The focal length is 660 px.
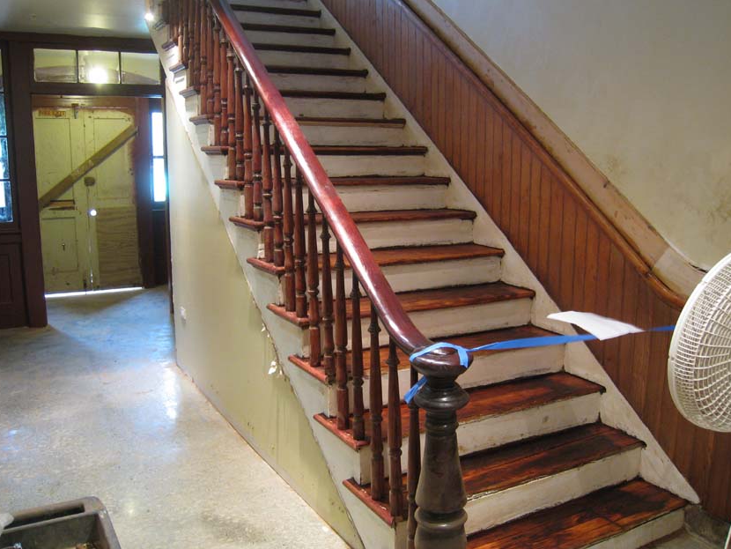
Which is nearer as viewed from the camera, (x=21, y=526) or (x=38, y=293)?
(x=21, y=526)

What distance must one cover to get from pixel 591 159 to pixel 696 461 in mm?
1229

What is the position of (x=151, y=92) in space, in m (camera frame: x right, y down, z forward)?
(-1.98, -1.69, 6.05)

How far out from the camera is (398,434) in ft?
6.76

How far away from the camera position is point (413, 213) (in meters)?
3.32

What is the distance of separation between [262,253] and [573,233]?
4.44 feet

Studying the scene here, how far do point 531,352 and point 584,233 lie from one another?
549 millimetres

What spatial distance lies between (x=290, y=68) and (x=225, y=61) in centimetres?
93

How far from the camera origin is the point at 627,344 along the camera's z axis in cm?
261

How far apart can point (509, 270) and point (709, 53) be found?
1296 mm

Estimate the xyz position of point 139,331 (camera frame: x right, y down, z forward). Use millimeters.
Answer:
(-2027, 513, 5848)

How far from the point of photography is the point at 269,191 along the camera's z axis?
277cm

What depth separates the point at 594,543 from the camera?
86.7 inches

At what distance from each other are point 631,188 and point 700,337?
50.4 inches

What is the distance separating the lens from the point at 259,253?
9.63 feet

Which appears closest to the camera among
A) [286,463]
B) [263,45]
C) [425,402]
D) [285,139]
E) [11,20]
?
[425,402]

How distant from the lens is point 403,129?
3880 mm

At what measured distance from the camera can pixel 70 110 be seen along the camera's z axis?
24.6ft

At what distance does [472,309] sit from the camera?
9.67ft

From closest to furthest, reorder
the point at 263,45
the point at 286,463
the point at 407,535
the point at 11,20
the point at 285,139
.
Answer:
the point at 407,535, the point at 285,139, the point at 286,463, the point at 263,45, the point at 11,20

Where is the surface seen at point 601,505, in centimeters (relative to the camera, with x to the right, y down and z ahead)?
(86, 85, 242)

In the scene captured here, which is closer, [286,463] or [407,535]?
[407,535]

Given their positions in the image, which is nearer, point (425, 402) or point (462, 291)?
point (425, 402)
